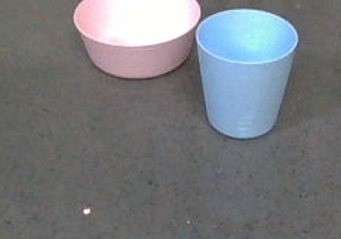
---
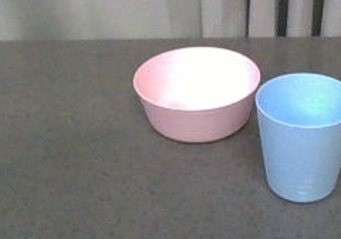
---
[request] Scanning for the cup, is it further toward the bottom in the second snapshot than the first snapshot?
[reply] yes
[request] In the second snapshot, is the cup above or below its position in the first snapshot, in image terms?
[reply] below
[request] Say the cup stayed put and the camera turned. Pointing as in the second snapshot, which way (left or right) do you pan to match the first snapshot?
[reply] right
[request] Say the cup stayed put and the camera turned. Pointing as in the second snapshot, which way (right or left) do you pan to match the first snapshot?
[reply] right
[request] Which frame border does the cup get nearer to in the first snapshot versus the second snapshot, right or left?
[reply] left
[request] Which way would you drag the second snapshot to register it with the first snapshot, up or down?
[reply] up
